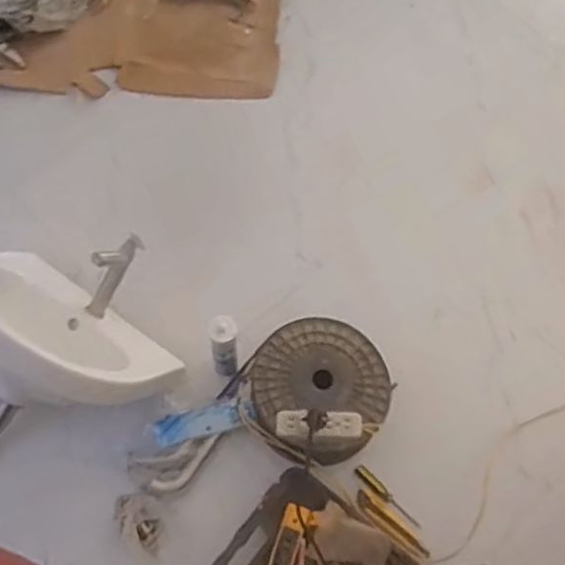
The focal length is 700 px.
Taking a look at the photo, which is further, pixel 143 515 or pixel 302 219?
pixel 302 219

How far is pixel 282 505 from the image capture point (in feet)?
4.056

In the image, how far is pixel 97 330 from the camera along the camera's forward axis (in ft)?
4.445

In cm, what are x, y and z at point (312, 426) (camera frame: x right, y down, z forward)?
(4.9, 23.4, 114.2)

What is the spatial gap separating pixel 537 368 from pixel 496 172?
0.614 metres

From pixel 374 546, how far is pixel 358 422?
0.223 meters

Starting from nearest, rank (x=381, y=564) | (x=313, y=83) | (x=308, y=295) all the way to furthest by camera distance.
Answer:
(x=381, y=564)
(x=308, y=295)
(x=313, y=83)

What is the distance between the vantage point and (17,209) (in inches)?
67.95

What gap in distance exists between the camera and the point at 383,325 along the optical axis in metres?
1.548

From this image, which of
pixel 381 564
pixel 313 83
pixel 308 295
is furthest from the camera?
pixel 313 83

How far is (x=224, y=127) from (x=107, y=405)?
796mm

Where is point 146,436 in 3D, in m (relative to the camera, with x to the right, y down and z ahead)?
(-0.254, 0.288, 1.296)

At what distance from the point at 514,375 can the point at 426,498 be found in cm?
31.9

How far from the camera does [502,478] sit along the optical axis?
1.358 meters

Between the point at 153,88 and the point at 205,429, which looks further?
the point at 153,88

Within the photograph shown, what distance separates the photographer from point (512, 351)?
4.868 feet

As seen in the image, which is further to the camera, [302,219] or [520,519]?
[302,219]

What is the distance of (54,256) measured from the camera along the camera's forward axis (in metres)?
1.759

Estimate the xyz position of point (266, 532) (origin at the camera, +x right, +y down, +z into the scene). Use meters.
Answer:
(-0.028, 0.438, 1.225)

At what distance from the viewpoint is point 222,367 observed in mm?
1366

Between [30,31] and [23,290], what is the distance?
861mm

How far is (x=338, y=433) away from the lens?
1.168 meters

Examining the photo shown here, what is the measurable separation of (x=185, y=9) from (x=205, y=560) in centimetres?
135.6
